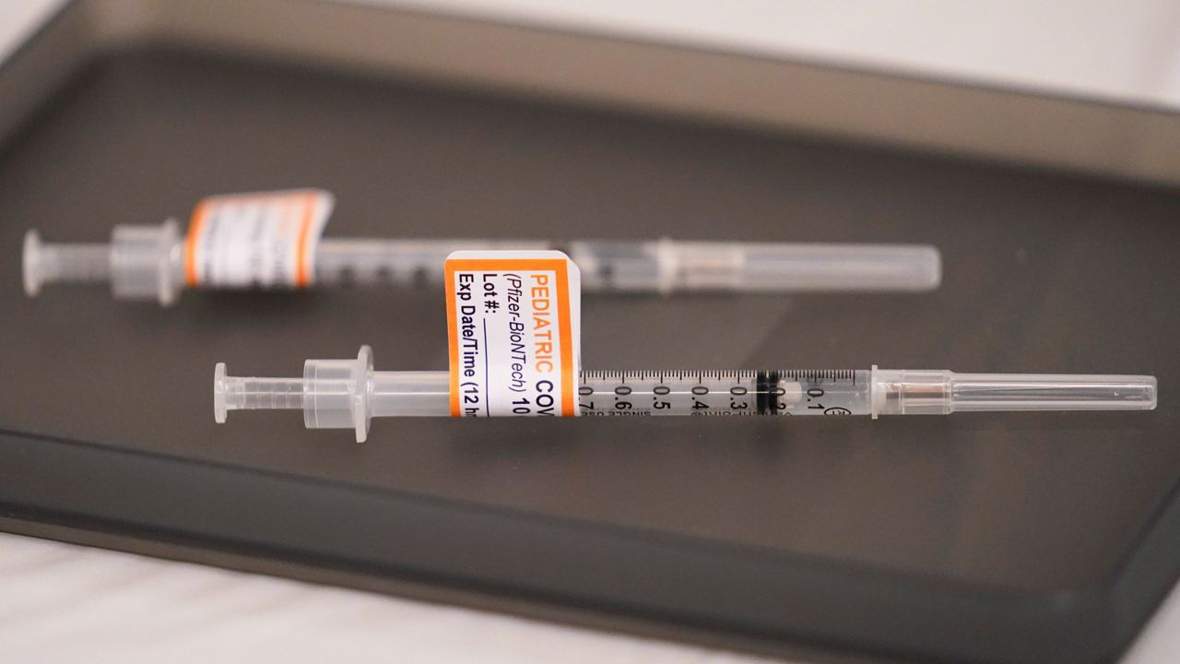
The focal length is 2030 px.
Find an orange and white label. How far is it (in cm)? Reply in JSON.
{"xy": [513, 333], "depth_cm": 29.8}
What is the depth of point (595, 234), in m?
0.350
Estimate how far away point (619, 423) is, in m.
0.311
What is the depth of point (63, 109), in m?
0.386
